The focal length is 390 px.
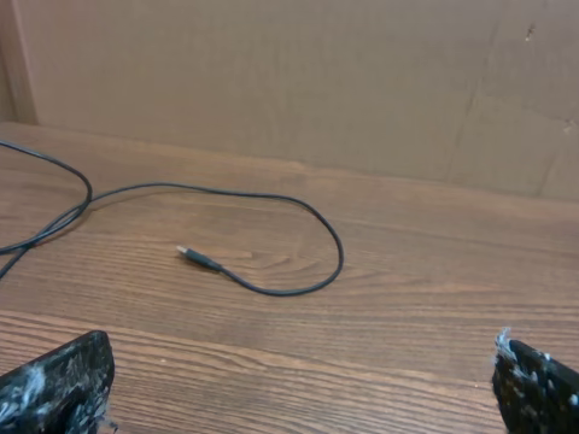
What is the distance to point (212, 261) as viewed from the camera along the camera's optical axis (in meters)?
0.38

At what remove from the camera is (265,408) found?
0.853 ft

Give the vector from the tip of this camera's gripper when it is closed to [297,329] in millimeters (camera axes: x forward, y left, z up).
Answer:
(225, -3, -58)

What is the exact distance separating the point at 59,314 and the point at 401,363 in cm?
27.1

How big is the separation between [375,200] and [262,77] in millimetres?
243

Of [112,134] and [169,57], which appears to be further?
[112,134]

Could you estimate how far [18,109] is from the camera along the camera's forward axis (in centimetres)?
66.0

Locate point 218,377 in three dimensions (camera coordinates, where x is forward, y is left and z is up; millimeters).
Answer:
(277, 49, -113)

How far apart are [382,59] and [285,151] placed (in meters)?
0.20

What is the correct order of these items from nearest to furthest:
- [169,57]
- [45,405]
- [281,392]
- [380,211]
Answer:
[45,405] < [281,392] < [380,211] < [169,57]

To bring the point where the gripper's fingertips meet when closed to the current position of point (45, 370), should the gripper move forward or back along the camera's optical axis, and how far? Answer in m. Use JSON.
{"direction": "back", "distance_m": 0.021}

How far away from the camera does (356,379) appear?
0.931 feet

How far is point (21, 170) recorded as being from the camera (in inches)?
20.53

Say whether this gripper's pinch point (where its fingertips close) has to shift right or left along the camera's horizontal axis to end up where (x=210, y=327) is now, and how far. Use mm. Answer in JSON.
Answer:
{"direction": "left", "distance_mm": 67}

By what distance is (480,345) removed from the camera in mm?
319

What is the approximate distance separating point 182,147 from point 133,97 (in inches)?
4.14

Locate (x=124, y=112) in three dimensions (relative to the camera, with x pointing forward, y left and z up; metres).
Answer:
(0.632, 0.260, 0.165)

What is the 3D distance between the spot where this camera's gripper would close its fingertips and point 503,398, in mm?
48

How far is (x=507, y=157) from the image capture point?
1.879 ft

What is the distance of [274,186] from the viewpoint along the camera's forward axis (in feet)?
1.78

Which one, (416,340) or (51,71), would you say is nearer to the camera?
(416,340)

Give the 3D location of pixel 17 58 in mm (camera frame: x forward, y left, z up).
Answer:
(619, 417, 243)

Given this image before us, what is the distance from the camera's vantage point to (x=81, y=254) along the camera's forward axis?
0.38m

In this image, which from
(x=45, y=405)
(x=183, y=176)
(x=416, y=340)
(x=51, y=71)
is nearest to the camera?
(x=45, y=405)

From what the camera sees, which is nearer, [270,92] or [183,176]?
[183,176]

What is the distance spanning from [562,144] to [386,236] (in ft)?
1.08

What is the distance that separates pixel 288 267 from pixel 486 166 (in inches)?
15.00
